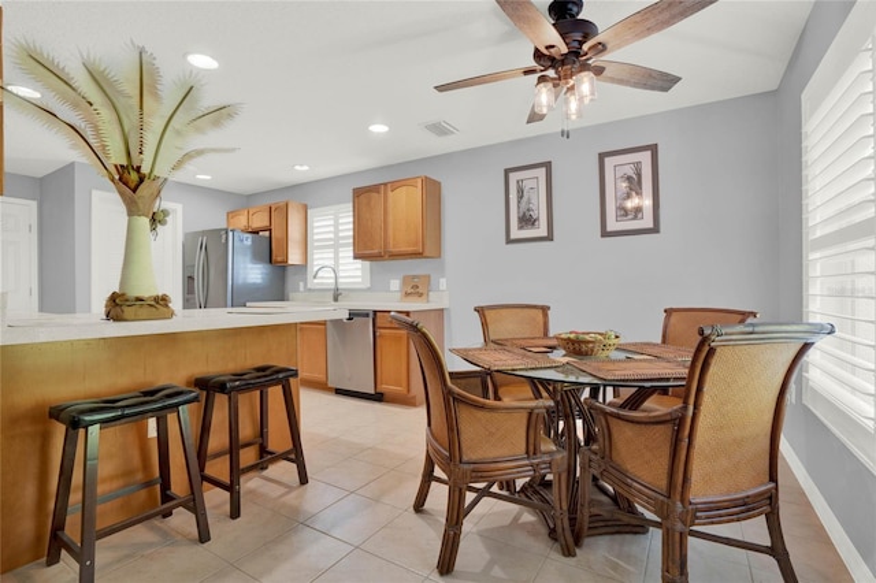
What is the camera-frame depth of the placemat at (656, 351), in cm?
210.4
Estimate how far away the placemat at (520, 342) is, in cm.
239.5
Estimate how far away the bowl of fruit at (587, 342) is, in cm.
199.3
